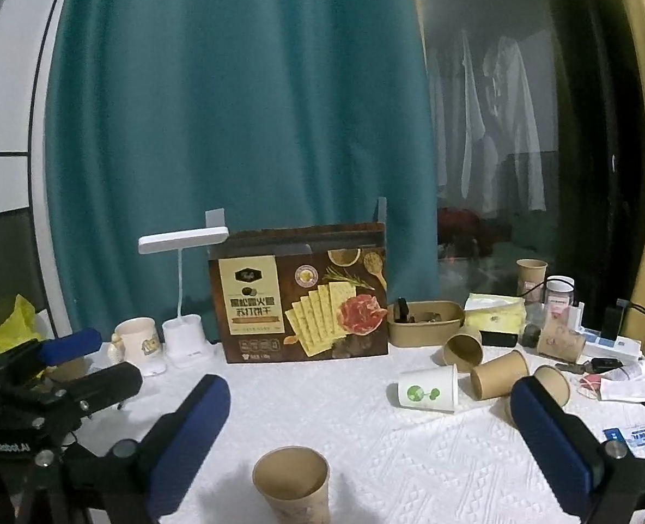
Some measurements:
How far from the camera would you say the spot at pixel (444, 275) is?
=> 111cm
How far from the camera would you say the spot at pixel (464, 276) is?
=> 112cm
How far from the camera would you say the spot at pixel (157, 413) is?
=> 47cm
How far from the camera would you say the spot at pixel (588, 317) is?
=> 93cm
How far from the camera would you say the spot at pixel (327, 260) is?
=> 59cm
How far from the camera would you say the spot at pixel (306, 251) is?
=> 59cm
